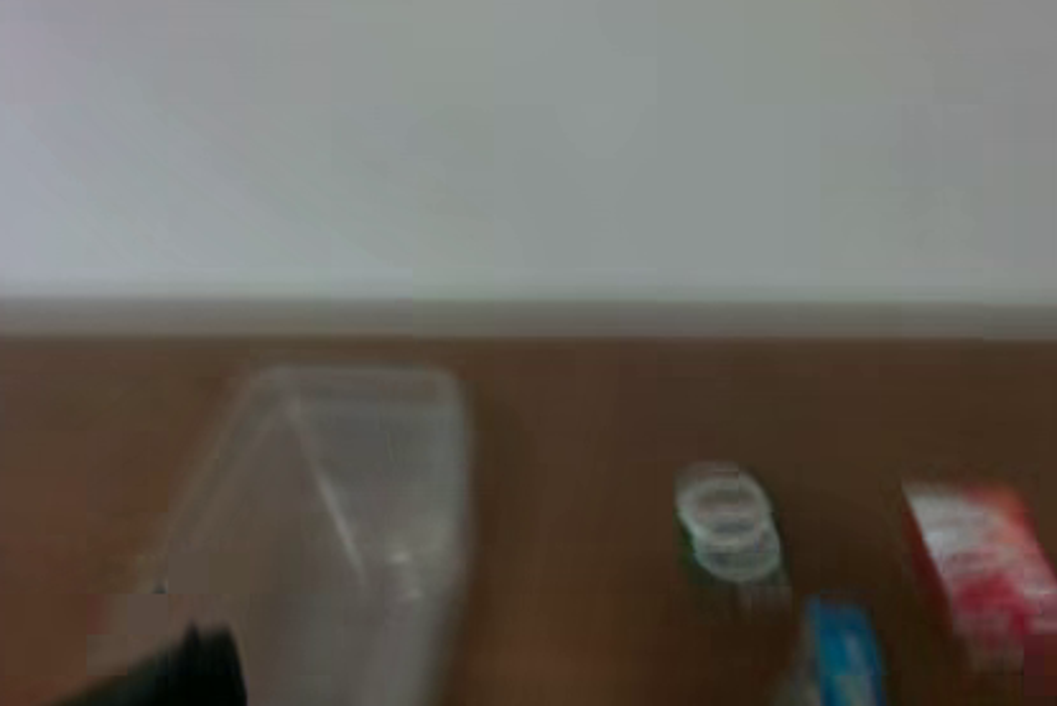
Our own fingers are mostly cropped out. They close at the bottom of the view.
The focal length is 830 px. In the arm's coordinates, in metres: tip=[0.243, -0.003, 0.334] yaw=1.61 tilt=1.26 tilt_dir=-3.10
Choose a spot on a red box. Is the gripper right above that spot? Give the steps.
Red box: pixel (981, 567)
Going straight down, the gripper lands: below the image
Gap right in the image ≈ 0.185 m
Gap up in the image ≈ 0.244 m
Image right, in the arm's axes = (cos(yaw), sin(yaw)) = (cos(1.61), sin(1.61)) = (-0.039, 0.999)
Image up, in the arm's axes = (-sin(yaw), cos(yaw)) = (-0.999, -0.039)
Move = gap right × image right + gap up × image up = 0.185 × (-0.039, 0.999) + 0.244 × (-0.999, -0.039) = (-0.251, 0.175) m
Goal = tip + move = (0.243, -0.003) + (-0.251, 0.175) = (-0.008, 0.172) m
Length of the move = √((-0.251)² + 0.175²) = 0.306 m
Lined up (within 0.02 m)? 0.306 ≥ 0.02, so no
